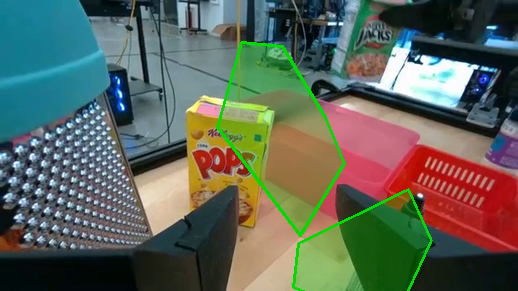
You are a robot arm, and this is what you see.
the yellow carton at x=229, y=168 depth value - 25.3 cm
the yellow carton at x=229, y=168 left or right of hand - left
